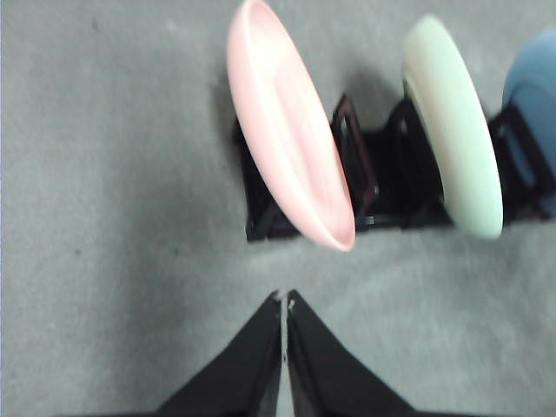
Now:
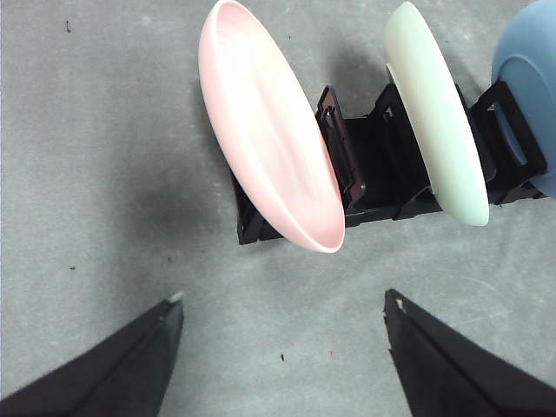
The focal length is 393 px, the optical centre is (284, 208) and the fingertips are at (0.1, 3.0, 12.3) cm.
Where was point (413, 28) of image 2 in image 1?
[436, 41]
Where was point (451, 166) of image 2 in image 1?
[467, 171]
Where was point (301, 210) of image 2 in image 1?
[317, 207]
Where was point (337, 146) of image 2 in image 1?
[351, 153]
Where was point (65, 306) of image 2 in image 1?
[67, 289]
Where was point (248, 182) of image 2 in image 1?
[271, 175]
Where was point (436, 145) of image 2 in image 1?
[455, 153]
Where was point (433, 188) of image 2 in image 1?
[445, 199]
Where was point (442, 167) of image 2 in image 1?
[459, 175]
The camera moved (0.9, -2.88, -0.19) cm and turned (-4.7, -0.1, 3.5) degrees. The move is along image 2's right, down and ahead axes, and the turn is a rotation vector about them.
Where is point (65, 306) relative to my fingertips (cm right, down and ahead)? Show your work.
Same point in image 1: (67, 289)
Lens distortion: small
With the camera's turn undone = (67, 289) rotated by (4.7, 0.1, -3.5) degrees = (75, 269)
Parallax in y = 269 - 306 = -37 px
Pixels from centre = 269 - 208 = 61 px
Depth = (focal length × move down - pixels from centre × move ahead) / parallax = (393 × (-2.88) - 61 × (-0.19)) / (-37) = (-1131.84 - (-11.59)) / (-37) = -1120.25 / (-37) = 30.3 cm
Right of the camera ≈ -16.7 cm
Down from the camera ≈ 7.4 cm
Offset = (right, down, depth) - fingertips = (-16.7, 7.4, 30.3) - (0.1, 3.0, 12.3) = (-16.8, 4.4, 18.0) cm
Between the fingers? no
